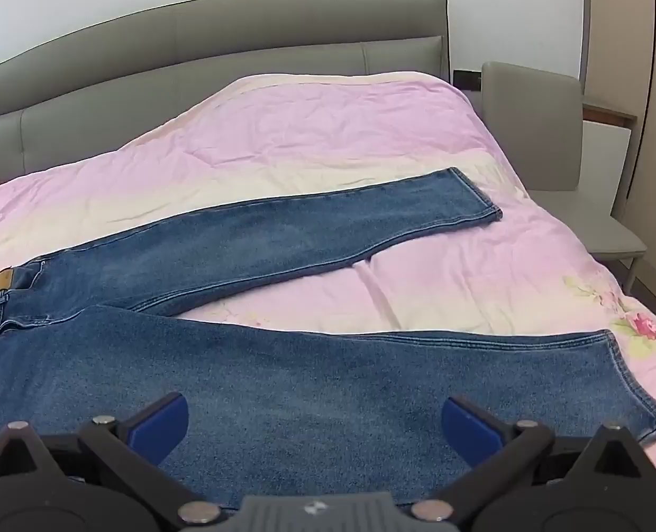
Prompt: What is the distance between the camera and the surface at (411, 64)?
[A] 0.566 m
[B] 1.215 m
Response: B

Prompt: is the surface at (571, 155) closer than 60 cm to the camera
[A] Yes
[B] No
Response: B

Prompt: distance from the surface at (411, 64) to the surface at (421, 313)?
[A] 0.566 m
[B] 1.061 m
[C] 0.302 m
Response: B

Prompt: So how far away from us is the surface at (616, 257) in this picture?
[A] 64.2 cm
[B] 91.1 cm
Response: B

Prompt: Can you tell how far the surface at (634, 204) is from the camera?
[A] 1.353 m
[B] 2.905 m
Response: A

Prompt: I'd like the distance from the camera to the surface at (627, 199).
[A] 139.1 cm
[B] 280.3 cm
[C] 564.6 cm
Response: A

